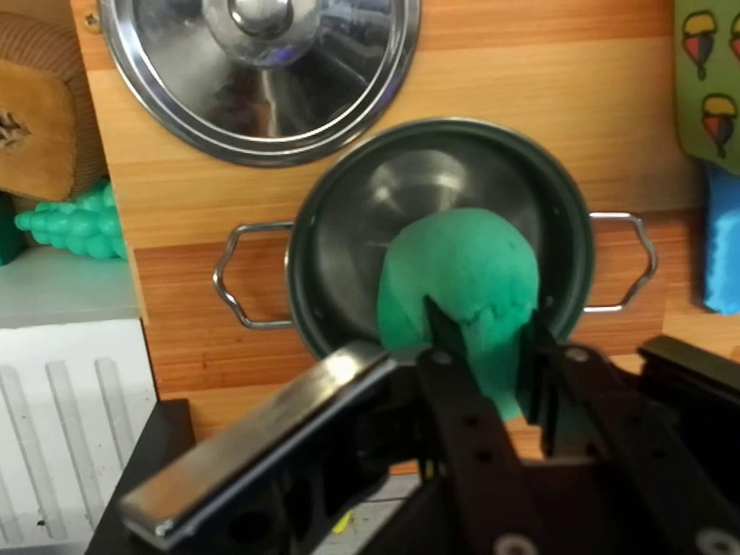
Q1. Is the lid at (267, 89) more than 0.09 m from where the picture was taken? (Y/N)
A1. Y

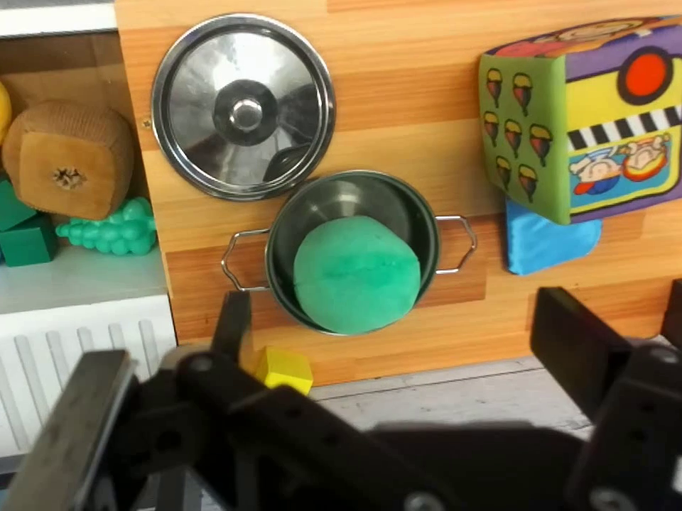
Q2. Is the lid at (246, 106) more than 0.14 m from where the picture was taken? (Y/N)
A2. Y

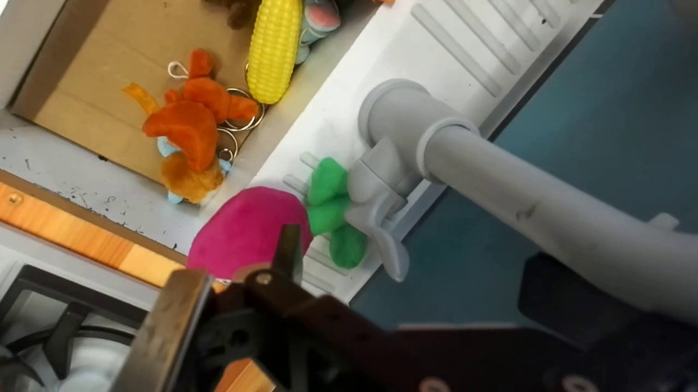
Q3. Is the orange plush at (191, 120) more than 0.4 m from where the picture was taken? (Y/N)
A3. N

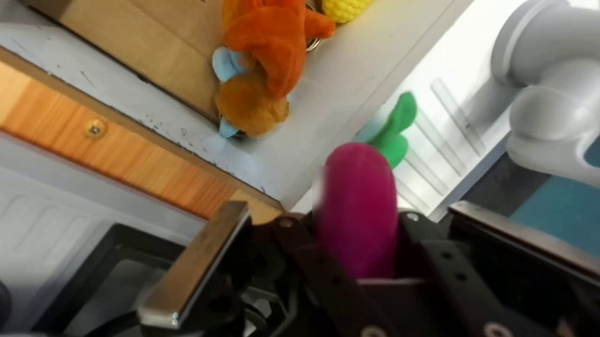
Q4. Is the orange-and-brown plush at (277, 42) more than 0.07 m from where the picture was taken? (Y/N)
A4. Y

